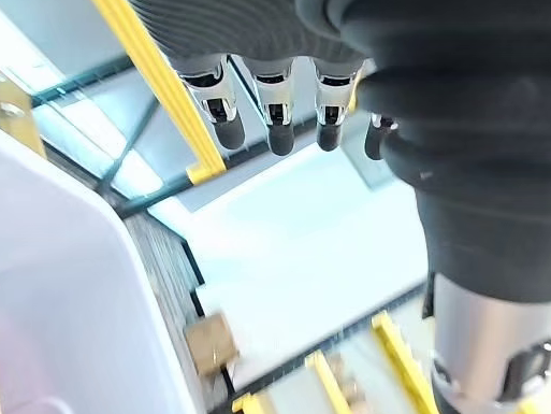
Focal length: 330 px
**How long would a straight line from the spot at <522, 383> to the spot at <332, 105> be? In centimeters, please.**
13.6

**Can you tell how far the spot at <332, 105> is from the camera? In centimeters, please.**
16.8

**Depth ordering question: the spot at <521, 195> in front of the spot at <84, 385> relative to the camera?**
Yes.

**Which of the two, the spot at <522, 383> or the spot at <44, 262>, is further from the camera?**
spot at <44, 262>

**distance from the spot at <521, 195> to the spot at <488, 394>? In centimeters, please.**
4.8

